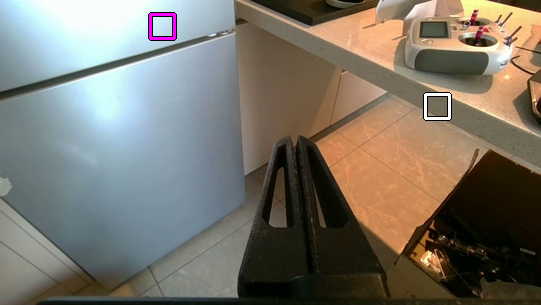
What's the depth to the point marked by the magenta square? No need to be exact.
588 mm
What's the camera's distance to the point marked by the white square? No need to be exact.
446 mm
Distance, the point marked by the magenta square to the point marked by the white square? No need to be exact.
563 mm
